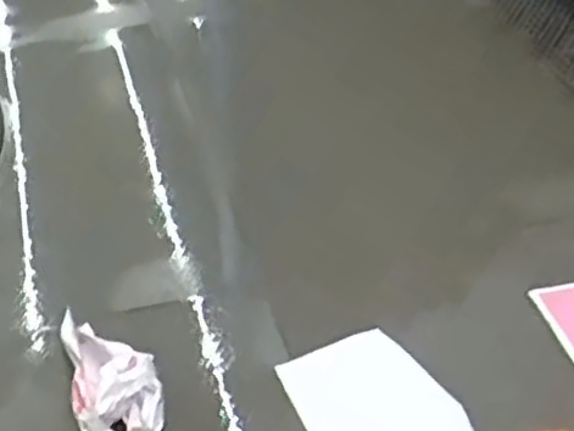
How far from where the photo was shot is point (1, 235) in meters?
1.19

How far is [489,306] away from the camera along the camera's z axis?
1.21 metres

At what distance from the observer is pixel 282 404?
0.98 metres

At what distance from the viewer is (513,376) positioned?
1.27 metres

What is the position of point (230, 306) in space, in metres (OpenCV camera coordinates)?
(-0.074, 0.119, 1.051)

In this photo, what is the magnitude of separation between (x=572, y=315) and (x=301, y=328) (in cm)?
35.9

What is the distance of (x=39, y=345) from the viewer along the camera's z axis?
1.00 metres

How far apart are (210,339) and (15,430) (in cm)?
26.8

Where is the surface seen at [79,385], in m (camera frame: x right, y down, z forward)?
(-0.254, 0.209, 0.961)

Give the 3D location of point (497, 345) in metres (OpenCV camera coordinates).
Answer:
(0.305, 0.192, 1.236)

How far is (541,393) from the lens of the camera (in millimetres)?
1277

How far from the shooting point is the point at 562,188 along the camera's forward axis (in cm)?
139.7

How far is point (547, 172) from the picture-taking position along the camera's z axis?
1.36 meters

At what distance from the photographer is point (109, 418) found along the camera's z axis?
0.95 m

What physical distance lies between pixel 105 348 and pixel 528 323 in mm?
611

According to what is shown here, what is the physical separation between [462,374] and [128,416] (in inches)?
22.36

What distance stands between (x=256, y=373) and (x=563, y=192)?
2.233 feet
